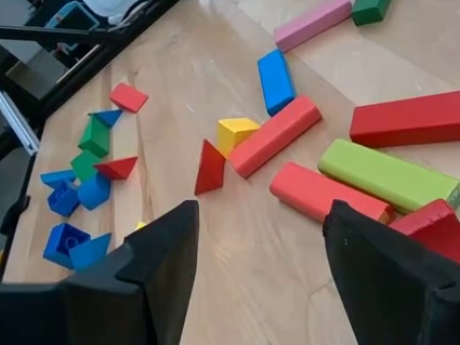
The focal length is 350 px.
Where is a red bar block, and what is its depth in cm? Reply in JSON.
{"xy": [455, 116], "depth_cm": 18.9}
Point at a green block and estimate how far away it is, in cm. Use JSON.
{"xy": [399, 182], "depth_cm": 18.6}
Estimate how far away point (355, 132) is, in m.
0.221
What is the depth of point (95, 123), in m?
0.474
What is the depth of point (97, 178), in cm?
38.5
